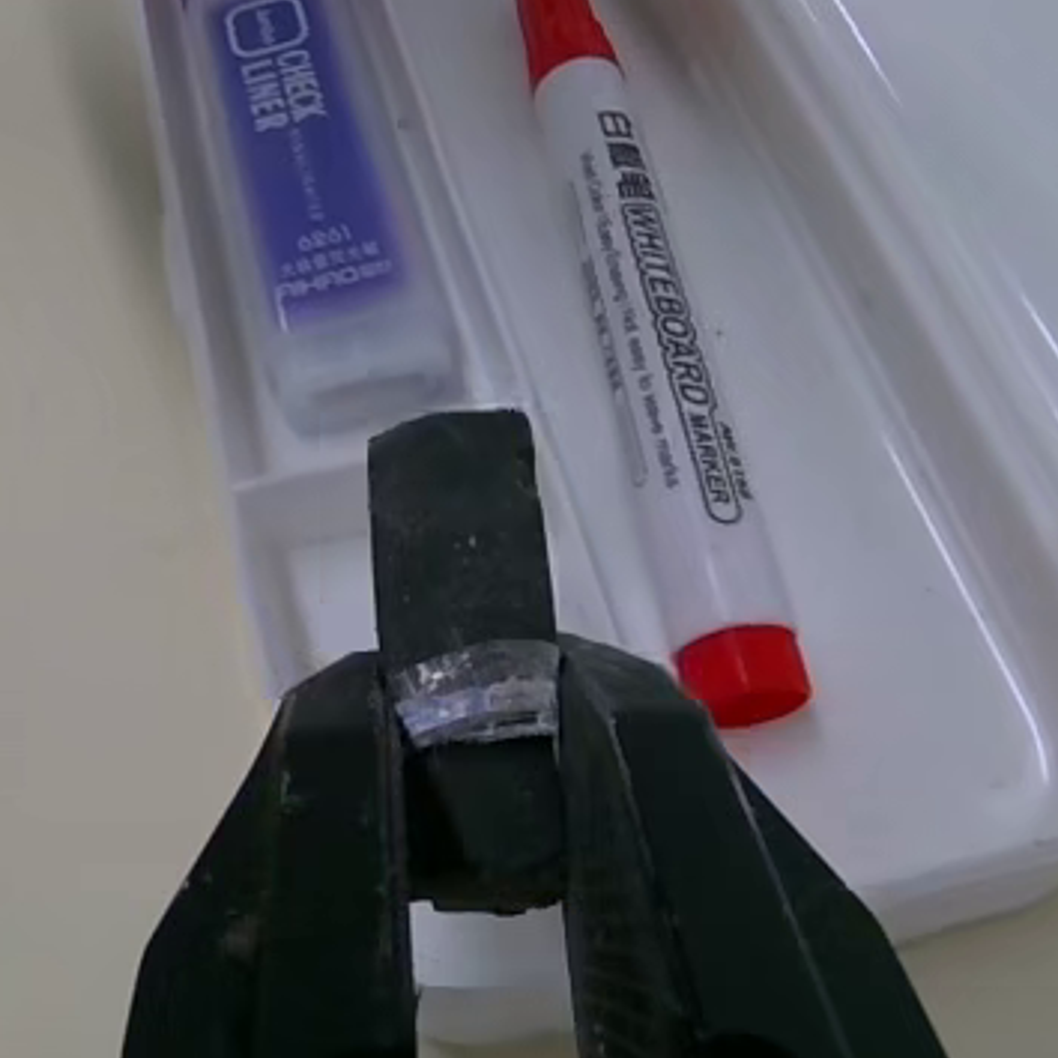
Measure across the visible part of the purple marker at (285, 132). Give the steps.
Actual size ≈ 2.6 cm
Edges: (210, 157), (378, 103)
Size in pixels = sqrt((378 - 210)^2 + (157 - 103)^2) = 176 px
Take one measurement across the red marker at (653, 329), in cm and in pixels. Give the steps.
Actual size ≈ 1.3 cm
Edges: (598, 344), (699, 317)
Size in pixels = sqrt((699 - 598)^2 + (344 - 317)^2) = 105 px
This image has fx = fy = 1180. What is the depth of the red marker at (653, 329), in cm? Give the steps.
Depth = focal length * actual size / size in pixels = 1180 * 1.3 / 105 = 14.6 cm
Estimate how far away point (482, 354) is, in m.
0.154
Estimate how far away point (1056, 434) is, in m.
0.125
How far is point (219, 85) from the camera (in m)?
0.175
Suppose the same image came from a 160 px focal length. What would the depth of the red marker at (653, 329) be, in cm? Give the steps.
Depth = focal length * actual size / size in pixels = 160 * 1.3 / 105 = 2.0 cm
